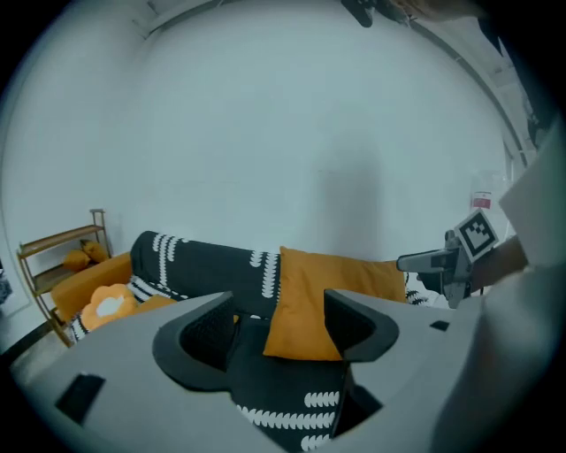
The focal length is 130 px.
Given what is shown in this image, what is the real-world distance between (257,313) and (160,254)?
587 millimetres

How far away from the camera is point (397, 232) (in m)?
0.491

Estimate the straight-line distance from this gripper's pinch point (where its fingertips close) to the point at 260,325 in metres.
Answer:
0.523

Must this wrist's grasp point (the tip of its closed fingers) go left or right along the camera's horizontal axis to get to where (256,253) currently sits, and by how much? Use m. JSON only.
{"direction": "left", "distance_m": 0.099}

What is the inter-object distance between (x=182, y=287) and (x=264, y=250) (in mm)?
466

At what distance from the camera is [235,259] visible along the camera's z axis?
539 mm

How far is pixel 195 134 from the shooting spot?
1.613 feet

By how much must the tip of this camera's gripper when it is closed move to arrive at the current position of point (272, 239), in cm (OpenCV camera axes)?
(-3.3, -0.6, 44.7)

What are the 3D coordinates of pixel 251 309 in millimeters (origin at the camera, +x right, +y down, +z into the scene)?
(-117, 351, 519)

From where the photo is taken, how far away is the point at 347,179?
1.567ft

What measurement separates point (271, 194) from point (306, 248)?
264 millimetres

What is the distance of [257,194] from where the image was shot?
1.728ft

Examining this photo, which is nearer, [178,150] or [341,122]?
[341,122]

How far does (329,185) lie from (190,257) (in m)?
0.686

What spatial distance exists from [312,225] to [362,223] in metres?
0.213

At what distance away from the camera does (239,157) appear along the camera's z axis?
0.502 metres

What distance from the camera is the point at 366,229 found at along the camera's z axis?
1.665ft

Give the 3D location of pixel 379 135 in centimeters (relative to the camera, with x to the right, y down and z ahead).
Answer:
(42.9, -39.3, 41.8)

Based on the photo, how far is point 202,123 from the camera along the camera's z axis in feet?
1.567

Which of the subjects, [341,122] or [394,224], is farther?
[394,224]

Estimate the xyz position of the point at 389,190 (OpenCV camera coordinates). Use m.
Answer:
(0.473, -0.161, 0.463)

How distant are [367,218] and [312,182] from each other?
0.903 feet

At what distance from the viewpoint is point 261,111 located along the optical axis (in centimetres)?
44.9

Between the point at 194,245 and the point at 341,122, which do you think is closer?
the point at 341,122

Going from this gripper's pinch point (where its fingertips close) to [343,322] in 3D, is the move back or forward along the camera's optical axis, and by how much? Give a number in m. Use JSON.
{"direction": "back", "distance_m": 0.048}
